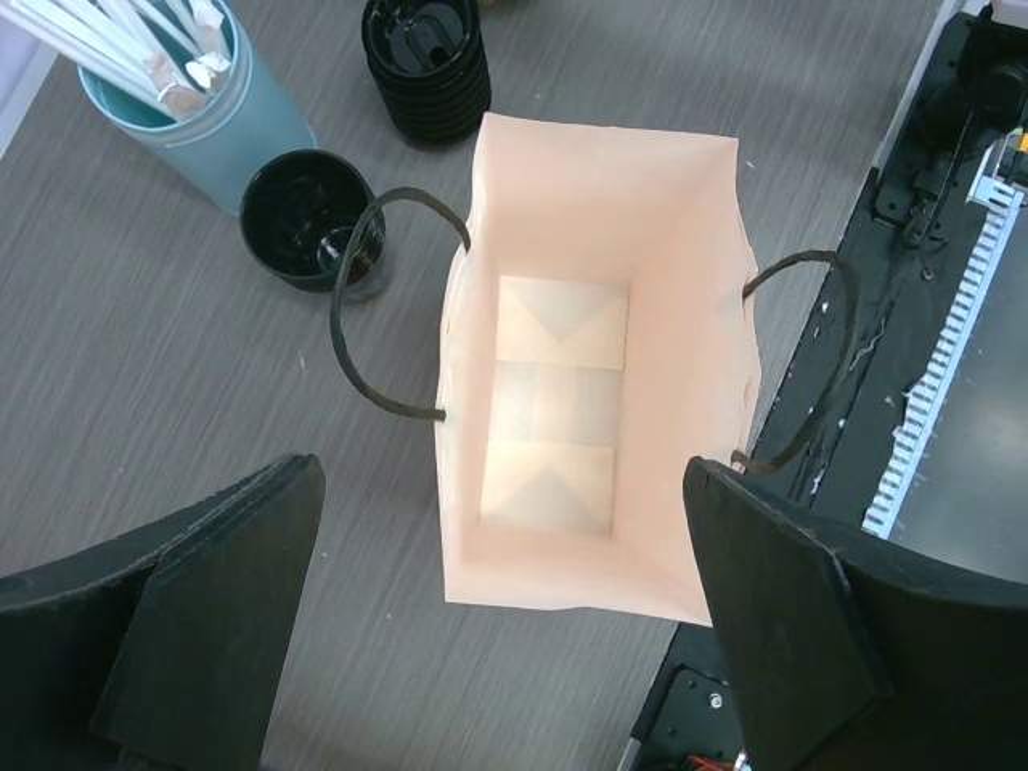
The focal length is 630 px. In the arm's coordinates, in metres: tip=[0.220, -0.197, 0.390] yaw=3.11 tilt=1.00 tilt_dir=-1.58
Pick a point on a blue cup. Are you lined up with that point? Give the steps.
Blue cup: pixel (251, 124)
Spot straight below the gripper: (523, 465)
Gap right in the picture ≈ -0.186 m
Gap up in the picture ≈ 0.236 m
Picture right, in the arm's axes = (cos(yaw), sin(yaw)) = (cos(3.11), sin(3.11)) = (-1.000, 0.032)
Picture up, in the arm's axes = (-sin(yaw), cos(yaw)) = (-0.032, -1.000)
Move = gap right × picture right + gap up × picture up = -0.186 × (-1.000, 0.032) + 0.236 × (-0.032, -1.000) = (0.178, -0.242) m
New position = tip + move = (0.220, -0.197) + (0.178, -0.242) = (0.398, -0.439) m
Length of the move = √(0.178² + (-0.242)²) = 0.300 m
Lined up (within 0.02 m)? 0.300 ≥ 0.02, so no
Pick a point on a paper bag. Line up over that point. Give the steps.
Paper bag: pixel (601, 365)
Spot straight below the gripper: (523, 465)
Gap right in the picture ≈ 0.066 m
Gap up in the picture ≈ 0.083 m
Picture right, in the arm's axes = (cos(yaw), sin(yaw)) = (cos(3.11), sin(3.11)) = (-1.000, 0.032)
Picture up, in the arm's axes = (-sin(yaw), cos(yaw)) = (-0.032, -1.000)
Move = gap right × picture right + gap up × picture up = 0.066 × (-1.000, 0.032) + 0.083 × (-0.032, -1.000) = (-0.069, -0.081) m
New position = tip + move = (0.220, -0.197) + (-0.069, -0.081) = (0.151, -0.278) m
Length of the move = √((-0.069)² + (-0.081)²) = 0.106 m
Lined up before moving (within 0.02 m)? 0.106 ≥ 0.02, so no
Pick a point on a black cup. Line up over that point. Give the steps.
Black cup: pixel (423, 44)
Spot straight below the gripper: (523, 465)
Gap right in the picture ≈ -0.072 m
Gap up in the picture ≈ 0.316 m
Picture right, in the arm's axes = (cos(yaw), sin(yaw)) = (cos(3.11), sin(3.11)) = (-1.000, 0.032)
Picture up, in the arm's axes = (-sin(yaw), cos(yaw)) = (-0.032, -1.000)
Move = gap right × picture right + gap up × picture up = -0.072 × (-1.000, 0.032) + 0.316 × (-0.032, -1.000) = (0.062, -0.318) m
New position = tip + move = (0.220, -0.197) + (0.062, -0.318) = (0.282, -0.515) m
Length of the move = √(0.062² + (-0.318)²) = 0.324 m
Lined up before moving (within 0.02 m)? 0.324 ≥ 0.02, so no
